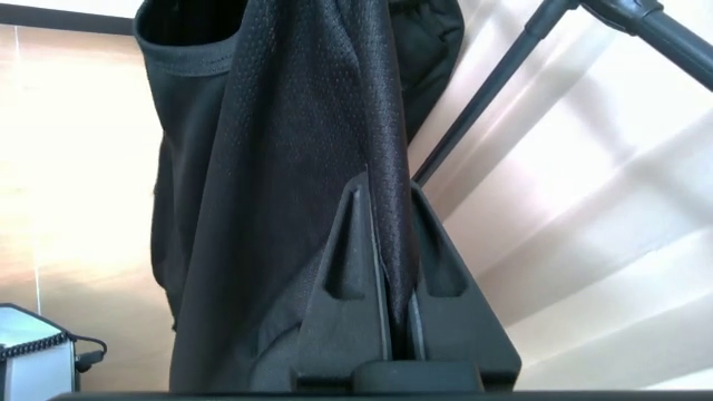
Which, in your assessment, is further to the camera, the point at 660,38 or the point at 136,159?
the point at 136,159

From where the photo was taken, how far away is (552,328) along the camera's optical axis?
62.5 cm

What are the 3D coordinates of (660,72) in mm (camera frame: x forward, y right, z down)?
(452, 392, -161)

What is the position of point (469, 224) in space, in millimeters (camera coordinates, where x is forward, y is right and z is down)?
(726, 235, 51)

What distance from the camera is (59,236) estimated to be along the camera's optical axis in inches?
40.83

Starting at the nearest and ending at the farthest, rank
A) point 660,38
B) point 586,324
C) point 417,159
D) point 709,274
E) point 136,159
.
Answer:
point 660,38 < point 709,274 < point 586,324 < point 417,159 < point 136,159

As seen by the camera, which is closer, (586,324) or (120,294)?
(586,324)

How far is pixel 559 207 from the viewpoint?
60.5 centimetres

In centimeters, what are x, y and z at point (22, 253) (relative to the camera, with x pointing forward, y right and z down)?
(97.4, -91.0, 15.0)

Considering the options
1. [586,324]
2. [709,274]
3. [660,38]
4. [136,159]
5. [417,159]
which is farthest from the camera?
[136,159]

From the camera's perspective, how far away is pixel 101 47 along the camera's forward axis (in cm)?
156.8

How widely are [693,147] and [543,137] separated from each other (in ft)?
0.583

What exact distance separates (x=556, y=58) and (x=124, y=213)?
1.255 meters

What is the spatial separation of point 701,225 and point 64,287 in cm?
134.7

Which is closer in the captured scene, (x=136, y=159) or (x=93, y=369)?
(x=93, y=369)

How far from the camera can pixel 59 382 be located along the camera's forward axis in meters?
0.689

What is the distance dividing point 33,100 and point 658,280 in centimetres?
180.6

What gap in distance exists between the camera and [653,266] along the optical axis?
484 mm

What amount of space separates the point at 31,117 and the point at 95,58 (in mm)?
435

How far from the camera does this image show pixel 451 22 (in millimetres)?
605

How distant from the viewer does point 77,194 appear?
3.711ft

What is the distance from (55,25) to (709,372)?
2.242 m

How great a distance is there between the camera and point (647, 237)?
485 mm
